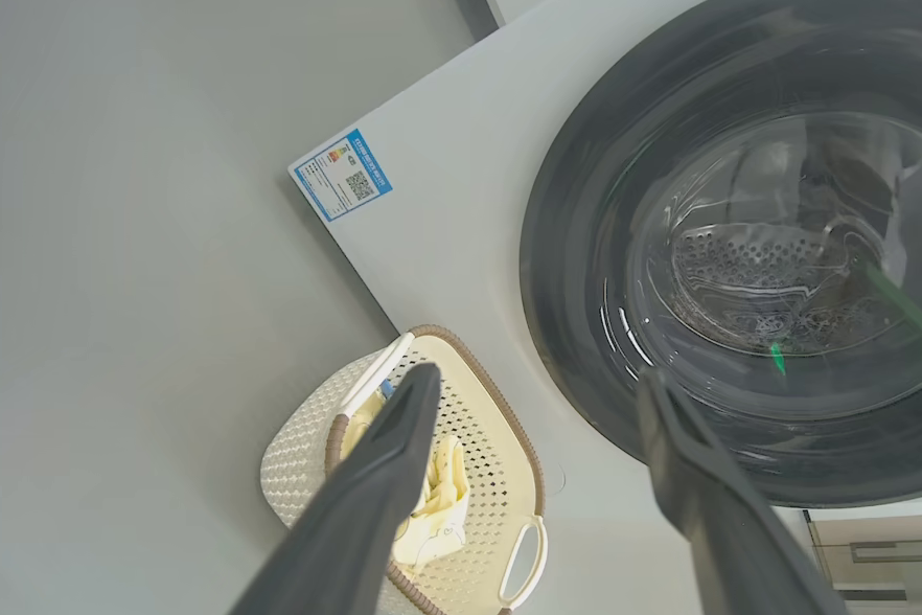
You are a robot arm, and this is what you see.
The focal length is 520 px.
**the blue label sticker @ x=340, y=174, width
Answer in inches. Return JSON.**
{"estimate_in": 2.5}

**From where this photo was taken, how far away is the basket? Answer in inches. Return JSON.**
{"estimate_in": 22.3}

